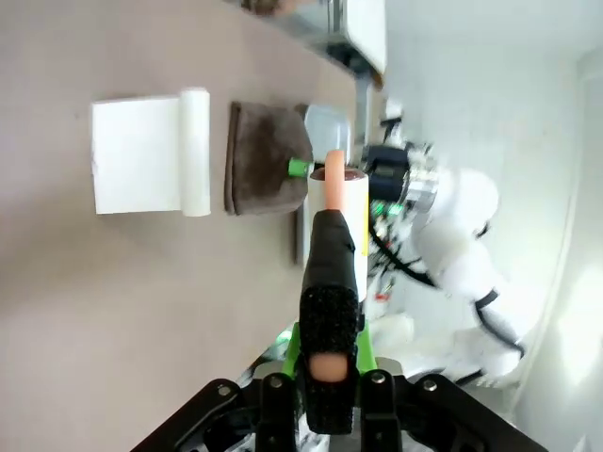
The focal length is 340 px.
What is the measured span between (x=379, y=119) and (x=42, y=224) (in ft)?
7.197

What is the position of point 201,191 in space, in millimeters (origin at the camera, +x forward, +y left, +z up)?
(282, 93, 46)

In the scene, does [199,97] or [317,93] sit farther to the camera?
[317,93]

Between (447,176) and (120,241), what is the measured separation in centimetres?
43.5

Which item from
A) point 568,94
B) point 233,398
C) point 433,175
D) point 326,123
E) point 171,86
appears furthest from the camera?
point 568,94

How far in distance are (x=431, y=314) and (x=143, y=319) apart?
4037 mm

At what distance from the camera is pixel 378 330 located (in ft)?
3.263

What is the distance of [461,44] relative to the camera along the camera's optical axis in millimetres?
3112

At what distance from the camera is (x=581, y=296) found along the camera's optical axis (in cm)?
244.6

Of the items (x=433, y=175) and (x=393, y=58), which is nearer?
(x=433, y=175)

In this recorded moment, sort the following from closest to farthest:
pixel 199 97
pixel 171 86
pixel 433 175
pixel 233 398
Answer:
pixel 233 398 → pixel 199 97 → pixel 171 86 → pixel 433 175

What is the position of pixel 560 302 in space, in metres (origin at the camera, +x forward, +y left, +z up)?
(2.938, -2.716, -0.622)

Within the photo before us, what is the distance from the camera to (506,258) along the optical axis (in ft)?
11.264

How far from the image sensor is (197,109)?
0.259 m

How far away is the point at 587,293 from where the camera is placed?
2329 millimetres

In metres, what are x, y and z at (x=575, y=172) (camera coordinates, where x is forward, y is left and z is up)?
(2.893, -2.953, 0.800)

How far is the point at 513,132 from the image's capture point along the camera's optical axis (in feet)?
10.298

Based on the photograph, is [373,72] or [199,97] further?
[373,72]

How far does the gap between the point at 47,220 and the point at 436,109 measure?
3910 mm

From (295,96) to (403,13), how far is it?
3.347 m

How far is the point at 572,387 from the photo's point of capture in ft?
6.946

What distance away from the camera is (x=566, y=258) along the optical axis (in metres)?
2.987

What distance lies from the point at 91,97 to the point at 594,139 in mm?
3931
